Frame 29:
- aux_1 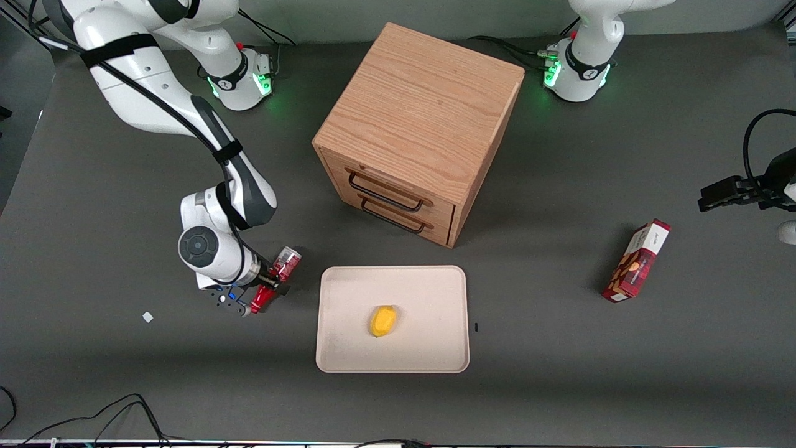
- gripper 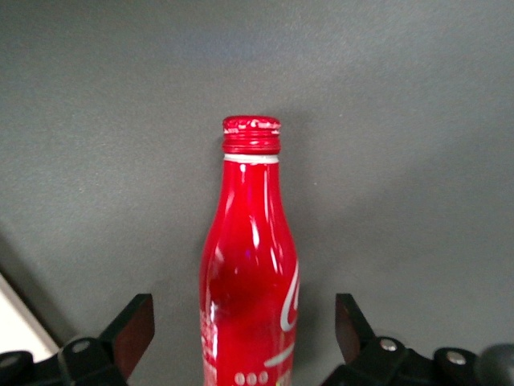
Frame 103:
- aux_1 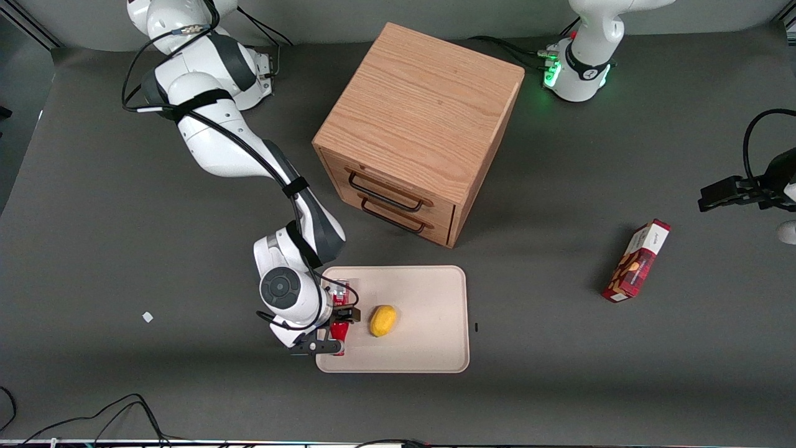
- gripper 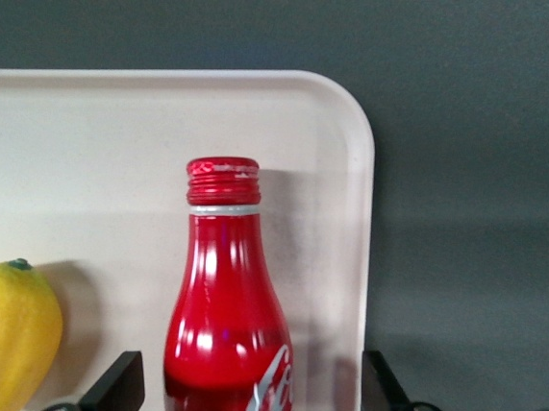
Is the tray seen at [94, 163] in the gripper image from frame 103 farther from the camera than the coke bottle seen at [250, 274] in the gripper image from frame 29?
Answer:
Yes
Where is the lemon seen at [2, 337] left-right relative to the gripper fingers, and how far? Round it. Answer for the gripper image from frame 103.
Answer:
Left by 9 centimetres
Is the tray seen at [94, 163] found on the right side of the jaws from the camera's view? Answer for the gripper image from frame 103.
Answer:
No
